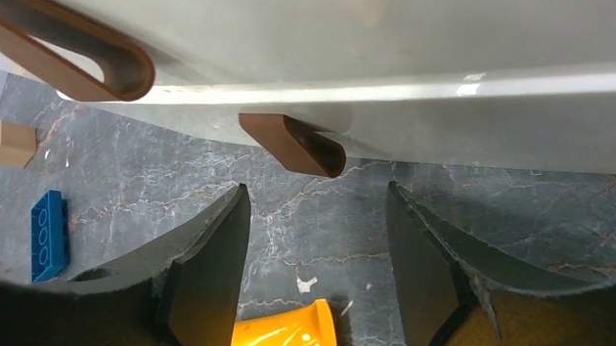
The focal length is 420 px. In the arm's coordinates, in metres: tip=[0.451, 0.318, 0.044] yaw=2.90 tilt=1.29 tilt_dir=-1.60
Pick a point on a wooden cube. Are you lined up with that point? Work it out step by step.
Wooden cube: pixel (11, 143)
Where the gripper would land if lowered vertically: (359, 207)
Gap right in the picture ≈ -0.348 m
Gap up in the picture ≈ 0.092 m
Picture right, in the arm's axes = (cos(yaw), sin(yaw)) = (cos(2.90), sin(2.90)) = (-0.971, 0.239)
Picture up, in the arm's axes = (-sin(yaw), cos(yaw)) = (-0.239, -0.971)
Move = gap right · picture right + gap up · picture up = -0.348 · (-0.971, 0.239) + 0.092 · (-0.239, -0.971) = (0.316, -0.173) m
Goal = tip + move = (0.451, 0.318) + (0.316, -0.173) = (0.767, 0.145) m
Length of the move = √(0.316² + (-0.173)²) = 0.360 m
Lined up (within 0.02 m)? 0.360 ≥ 0.02, so no
